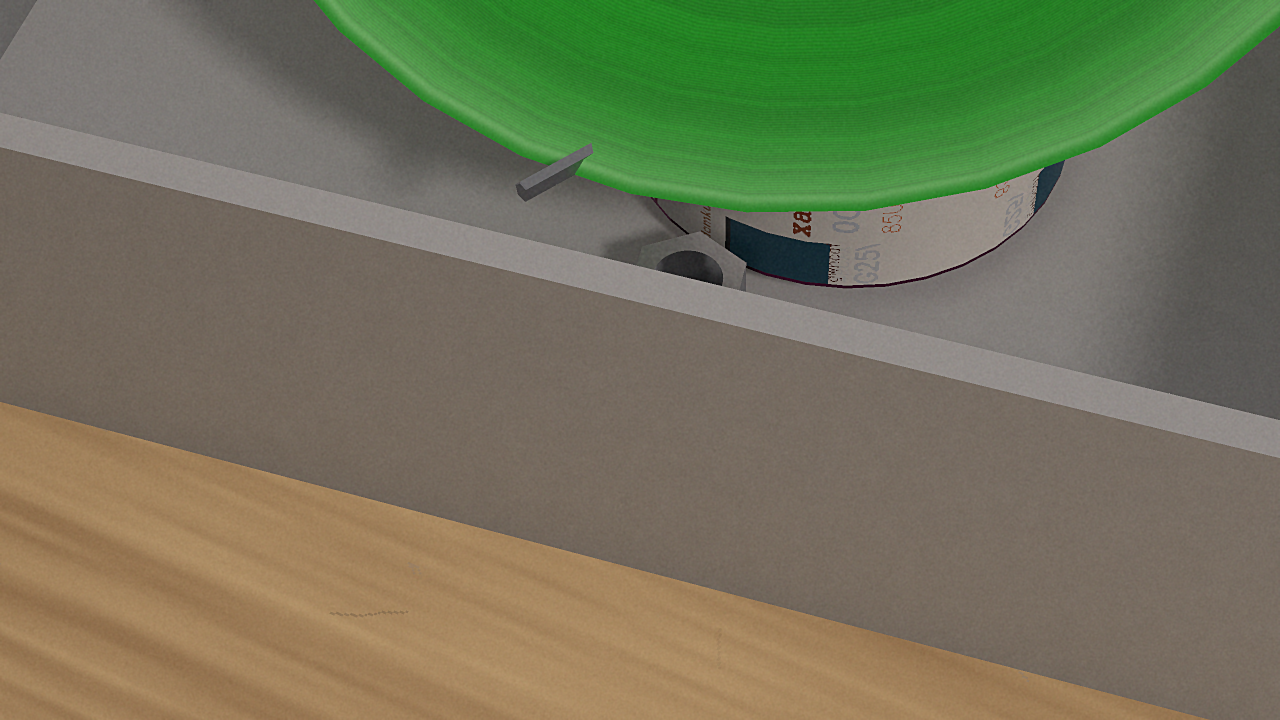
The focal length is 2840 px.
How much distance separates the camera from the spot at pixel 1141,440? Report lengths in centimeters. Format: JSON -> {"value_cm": 41.6}
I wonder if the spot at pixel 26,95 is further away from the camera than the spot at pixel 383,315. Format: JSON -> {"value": true}
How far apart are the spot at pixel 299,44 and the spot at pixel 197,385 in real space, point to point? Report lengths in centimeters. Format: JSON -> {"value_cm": 10.0}
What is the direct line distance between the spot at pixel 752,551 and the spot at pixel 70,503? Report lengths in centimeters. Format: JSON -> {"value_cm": 12.2}
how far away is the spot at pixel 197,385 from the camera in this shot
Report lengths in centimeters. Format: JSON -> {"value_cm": 48.7}
